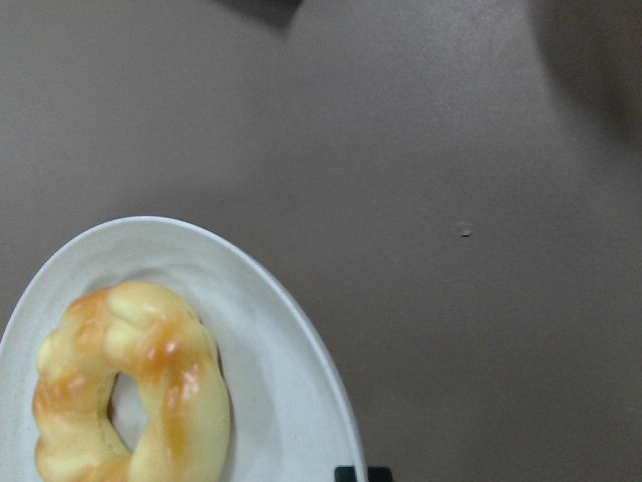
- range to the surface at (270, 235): 23.7 cm.
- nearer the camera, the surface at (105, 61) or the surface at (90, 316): The surface at (90, 316).
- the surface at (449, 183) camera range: 21.6 cm.
